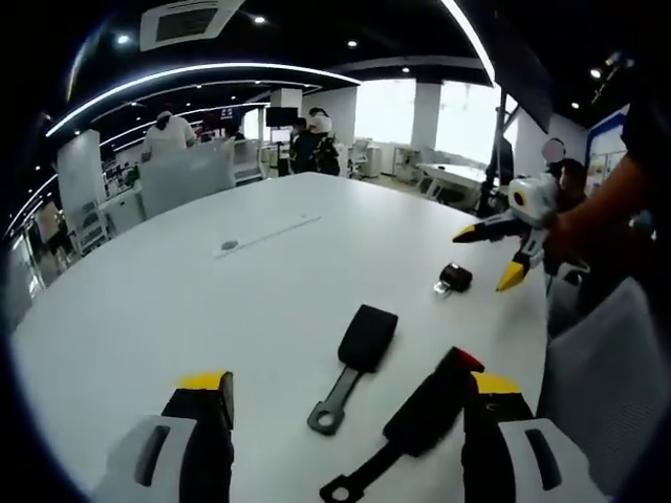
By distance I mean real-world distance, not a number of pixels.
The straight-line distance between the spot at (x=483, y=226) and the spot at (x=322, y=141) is 108.7 in.
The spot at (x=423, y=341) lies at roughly 10.4 in from the camera.
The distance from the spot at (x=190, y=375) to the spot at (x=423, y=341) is 11.7 in.
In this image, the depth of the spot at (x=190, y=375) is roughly 7.7 in.
